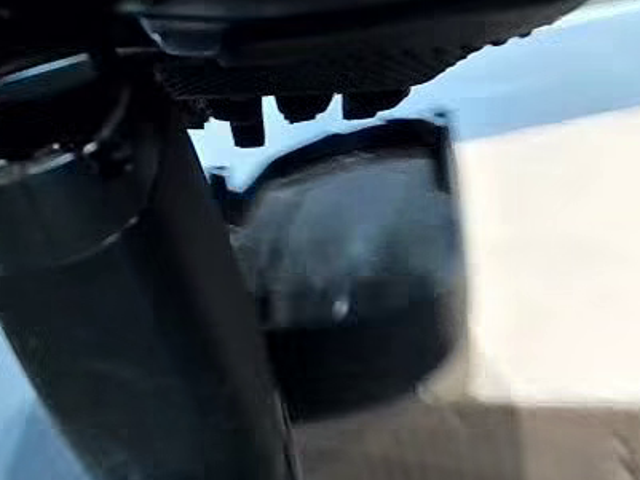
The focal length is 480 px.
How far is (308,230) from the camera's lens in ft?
0.61

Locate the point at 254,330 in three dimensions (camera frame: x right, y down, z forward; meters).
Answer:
(-0.011, 0.015, 0.079)

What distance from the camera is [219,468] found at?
7.6 cm

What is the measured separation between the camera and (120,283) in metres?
0.06

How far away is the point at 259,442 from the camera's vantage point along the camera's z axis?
7.9 centimetres

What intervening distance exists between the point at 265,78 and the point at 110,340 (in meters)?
0.04

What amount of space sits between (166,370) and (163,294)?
1.2 centimetres

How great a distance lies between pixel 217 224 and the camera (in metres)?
0.07

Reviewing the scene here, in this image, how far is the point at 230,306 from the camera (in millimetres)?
72

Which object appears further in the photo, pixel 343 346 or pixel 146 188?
pixel 343 346

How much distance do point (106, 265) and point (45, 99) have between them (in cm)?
2.1

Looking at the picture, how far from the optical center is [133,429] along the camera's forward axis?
0.07m

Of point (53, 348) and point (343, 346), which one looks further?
point (343, 346)

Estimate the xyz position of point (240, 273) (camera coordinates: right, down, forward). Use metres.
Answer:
(-0.013, 0.005, 0.077)

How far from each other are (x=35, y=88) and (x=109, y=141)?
11 millimetres

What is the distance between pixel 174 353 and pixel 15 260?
0.078 ft

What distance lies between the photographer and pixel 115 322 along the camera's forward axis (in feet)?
0.20

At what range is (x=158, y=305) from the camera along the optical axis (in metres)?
0.06

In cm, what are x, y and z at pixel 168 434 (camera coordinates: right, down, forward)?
(-2.3, 2.9, 7.1)
